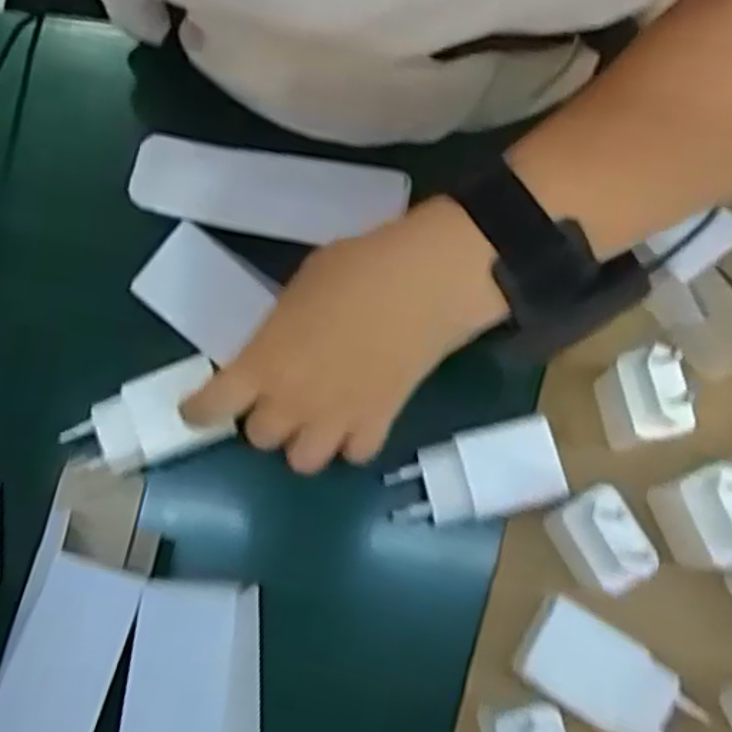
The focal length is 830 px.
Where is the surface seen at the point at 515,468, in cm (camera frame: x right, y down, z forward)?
(6.8, 4.6, 38.5)

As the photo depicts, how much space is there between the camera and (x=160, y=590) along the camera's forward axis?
1.195ft

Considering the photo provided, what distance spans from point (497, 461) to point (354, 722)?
19.23 inches

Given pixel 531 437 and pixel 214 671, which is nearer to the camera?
pixel 214 671

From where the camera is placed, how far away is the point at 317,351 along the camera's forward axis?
1.081 feet

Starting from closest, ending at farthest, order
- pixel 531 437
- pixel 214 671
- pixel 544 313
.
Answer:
pixel 544 313
pixel 214 671
pixel 531 437

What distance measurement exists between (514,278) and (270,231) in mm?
152

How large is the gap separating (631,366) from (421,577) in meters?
0.503

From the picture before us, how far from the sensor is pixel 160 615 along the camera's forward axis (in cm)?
36.1

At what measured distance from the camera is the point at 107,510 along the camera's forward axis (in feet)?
1.306

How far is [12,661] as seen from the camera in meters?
0.350

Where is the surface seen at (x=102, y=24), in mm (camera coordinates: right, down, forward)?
(-155, -201, 468)

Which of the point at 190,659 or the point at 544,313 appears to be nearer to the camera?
the point at 544,313

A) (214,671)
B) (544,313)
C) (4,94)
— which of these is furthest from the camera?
(4,94)

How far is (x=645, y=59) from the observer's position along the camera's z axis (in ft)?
0.938

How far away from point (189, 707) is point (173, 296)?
0.182 metres

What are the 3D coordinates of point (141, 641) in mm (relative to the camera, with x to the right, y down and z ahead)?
(-97, 117, 359)

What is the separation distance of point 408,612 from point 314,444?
506 millimetres

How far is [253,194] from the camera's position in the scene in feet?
1.319

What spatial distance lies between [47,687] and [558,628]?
0.717ft

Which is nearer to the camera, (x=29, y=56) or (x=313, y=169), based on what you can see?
(x=313, y=169)

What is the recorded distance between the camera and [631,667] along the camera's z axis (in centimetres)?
36.8

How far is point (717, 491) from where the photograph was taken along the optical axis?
0.356 metres
